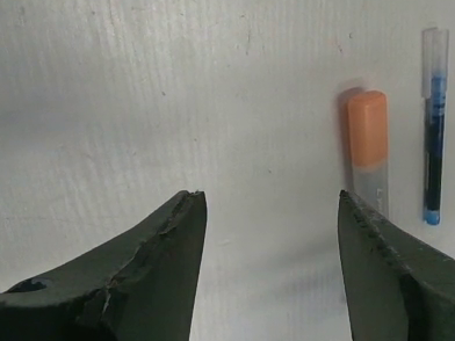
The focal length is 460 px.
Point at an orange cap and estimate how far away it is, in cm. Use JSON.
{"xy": [368, 106], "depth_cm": 25.3}
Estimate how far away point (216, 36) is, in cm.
21.4
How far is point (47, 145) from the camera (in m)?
0.189
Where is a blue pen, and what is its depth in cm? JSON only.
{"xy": [435, 38], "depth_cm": 28.1}
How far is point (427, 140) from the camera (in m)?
0.313
